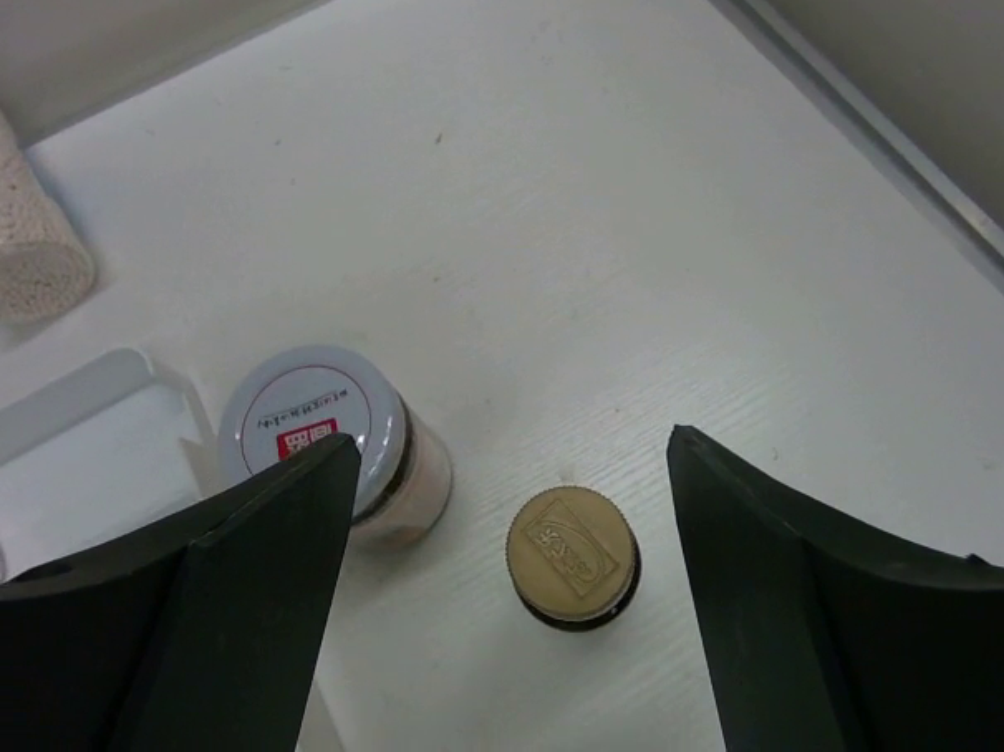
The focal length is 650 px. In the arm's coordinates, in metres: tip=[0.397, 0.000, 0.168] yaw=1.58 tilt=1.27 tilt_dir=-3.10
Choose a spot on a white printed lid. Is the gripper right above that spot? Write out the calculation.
White printed lid: at (307, 395)
Going straight down, the gripper lands at: (559, 535)
Offset right in the image: about -0.076 m
Offset up in the image: about 0.035 m
Image right, in the arm's axes = (cos(yaw), sin(yaw)) = (cos(1.58), sin(1.58)) = (-0.009, 1.000)
Image up, in the arm's axes = (-sin(yaw), cos(yaw)) = (-1.000, -0.009)
Move = offset right * image right + offset up * image up = -0.076 * (-0.009, 1.000) + 0.035 * (-1.000, -0.009) = (-0.034, -0.076) m
Goal = tip + move = (0.397, 0.000) + (-0.034, -0.076) = (0.363, -0.076) m
Distance to move = sqrt((-0.034)^2 + (-0.076)^2) = 0.083 m
Lined up (within 0.02 m)? 0.083 >= 0.02, so no
